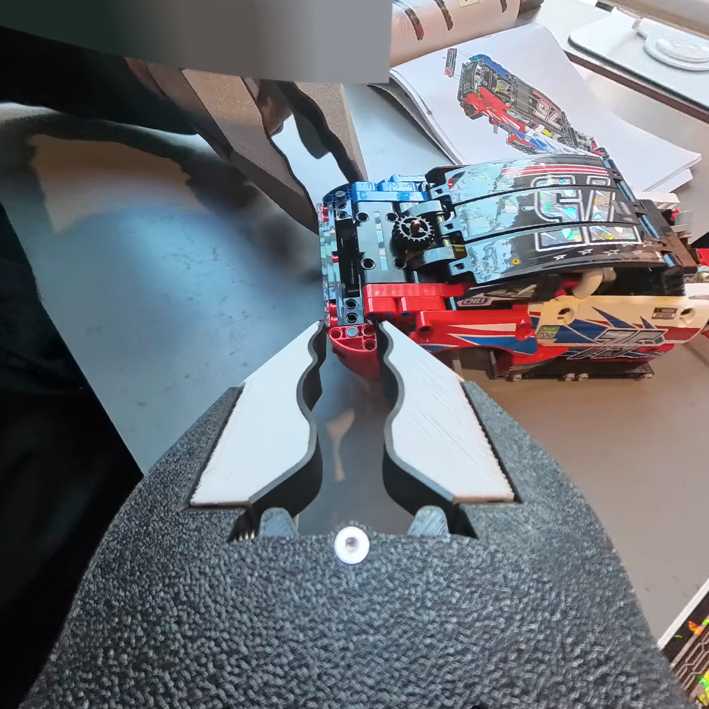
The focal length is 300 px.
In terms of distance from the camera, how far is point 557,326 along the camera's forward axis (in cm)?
14.4

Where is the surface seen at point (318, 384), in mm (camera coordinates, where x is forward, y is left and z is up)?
(109, 13, -11)

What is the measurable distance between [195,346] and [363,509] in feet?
0.44

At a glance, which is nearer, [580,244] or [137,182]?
[580,244]

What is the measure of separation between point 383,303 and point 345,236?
0.178ft

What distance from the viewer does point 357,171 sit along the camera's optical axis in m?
0.18

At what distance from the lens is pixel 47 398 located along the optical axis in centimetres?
18.5

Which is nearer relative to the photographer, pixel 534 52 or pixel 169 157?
pixel 169 157

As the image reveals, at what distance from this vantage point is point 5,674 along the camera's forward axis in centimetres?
17.0

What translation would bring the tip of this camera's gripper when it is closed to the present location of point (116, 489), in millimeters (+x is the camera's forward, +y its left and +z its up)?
(60, 170, -111)

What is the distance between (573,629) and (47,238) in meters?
0.33

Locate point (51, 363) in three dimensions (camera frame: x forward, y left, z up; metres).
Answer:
(0.186, 0.190, -0.005)

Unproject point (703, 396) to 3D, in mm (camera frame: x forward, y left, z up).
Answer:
(180, -211, -25)

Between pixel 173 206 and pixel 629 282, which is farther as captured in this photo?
pixel 173 206

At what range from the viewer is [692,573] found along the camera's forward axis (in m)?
0.14

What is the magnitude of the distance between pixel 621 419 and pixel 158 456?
0.26 metres

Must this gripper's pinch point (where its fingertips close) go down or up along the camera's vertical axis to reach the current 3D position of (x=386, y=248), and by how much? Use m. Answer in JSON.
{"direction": "up", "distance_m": 0.041}

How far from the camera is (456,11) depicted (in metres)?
0.30

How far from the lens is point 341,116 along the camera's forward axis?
0.17m

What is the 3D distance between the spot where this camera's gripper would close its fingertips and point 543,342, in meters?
0.10

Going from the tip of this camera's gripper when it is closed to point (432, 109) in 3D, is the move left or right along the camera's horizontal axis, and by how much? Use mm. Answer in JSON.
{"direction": "right", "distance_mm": 72}

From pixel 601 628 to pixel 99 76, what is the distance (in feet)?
1.26

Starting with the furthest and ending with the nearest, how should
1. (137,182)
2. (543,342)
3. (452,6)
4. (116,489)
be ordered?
(452,6)
(137,182)
(116,489)
(543,342)

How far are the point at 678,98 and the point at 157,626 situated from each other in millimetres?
579

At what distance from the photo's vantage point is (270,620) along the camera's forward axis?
0.141 feet

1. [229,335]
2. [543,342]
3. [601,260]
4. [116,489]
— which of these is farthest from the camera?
[116,489]

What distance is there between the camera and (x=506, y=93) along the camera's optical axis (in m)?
0.29
